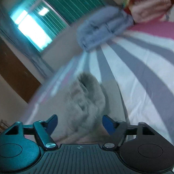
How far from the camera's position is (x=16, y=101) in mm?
2027

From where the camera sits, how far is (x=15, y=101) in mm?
2023

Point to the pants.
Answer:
(88, 99)

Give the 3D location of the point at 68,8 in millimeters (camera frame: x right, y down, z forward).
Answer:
(-521, -2411, 2315)

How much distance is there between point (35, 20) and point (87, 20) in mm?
2786

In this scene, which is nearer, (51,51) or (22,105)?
(51,51)

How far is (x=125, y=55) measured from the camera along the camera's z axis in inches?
14.31

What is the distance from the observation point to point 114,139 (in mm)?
61

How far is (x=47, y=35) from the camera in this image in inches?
107.34

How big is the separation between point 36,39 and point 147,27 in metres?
3.091

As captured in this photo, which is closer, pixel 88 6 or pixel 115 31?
pixel 115 31

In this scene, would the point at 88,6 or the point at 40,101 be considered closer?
the point at 40,101

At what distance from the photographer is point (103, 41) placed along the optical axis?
0.751 meters

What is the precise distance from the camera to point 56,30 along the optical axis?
104.47 inches

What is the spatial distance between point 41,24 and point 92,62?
3.077 metres

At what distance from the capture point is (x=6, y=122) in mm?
1563

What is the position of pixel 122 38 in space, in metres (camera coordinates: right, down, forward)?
(0.232, -0.320, 0.569)

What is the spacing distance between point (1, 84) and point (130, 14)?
2796 millimetres
